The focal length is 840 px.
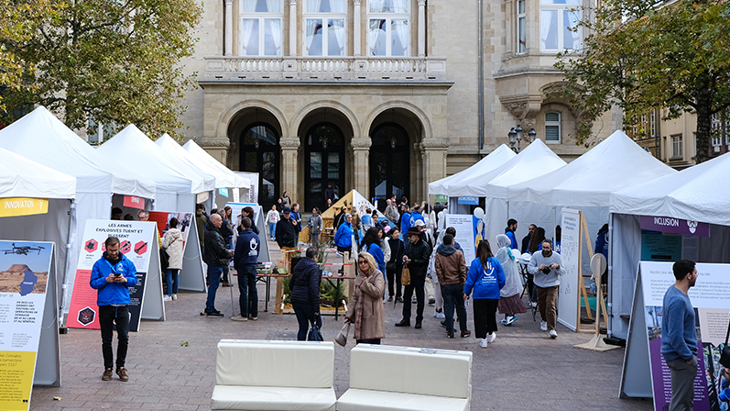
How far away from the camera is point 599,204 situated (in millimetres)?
13664

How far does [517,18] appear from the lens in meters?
34.1

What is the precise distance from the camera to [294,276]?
10.5 metres

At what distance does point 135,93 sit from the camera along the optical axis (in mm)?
23983

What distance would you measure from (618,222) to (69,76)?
16.7 m

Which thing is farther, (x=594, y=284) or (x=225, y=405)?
(x=594, y=284)

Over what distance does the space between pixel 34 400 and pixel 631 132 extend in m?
21.6

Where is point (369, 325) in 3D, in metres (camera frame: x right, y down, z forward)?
(0.05, 1.33, 9.43)

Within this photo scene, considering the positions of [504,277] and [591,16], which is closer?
[504,277]

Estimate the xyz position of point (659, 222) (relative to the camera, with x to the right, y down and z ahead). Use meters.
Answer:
(3.67, 0.21, 10.71)

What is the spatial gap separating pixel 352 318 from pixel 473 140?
26.2 metres

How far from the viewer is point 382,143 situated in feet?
120

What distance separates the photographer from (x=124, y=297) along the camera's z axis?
9.10 metres

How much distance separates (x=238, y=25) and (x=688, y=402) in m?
29.8

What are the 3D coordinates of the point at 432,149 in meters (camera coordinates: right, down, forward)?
(2.60, -2.17, 32.59)

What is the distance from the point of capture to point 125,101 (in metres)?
23.6

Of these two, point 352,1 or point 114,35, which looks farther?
point 352,1

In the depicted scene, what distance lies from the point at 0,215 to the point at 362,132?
77.6 feet

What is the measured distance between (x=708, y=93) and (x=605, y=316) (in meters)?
9.19

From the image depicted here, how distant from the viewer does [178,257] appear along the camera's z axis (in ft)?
51.5

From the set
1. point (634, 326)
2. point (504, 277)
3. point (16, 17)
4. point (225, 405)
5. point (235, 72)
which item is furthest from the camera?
point (235, 72)

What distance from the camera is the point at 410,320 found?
1410 centimetres

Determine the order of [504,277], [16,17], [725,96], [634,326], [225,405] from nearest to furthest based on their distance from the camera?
[225,405], [634,326], [504,277], [16,17], [725,96]
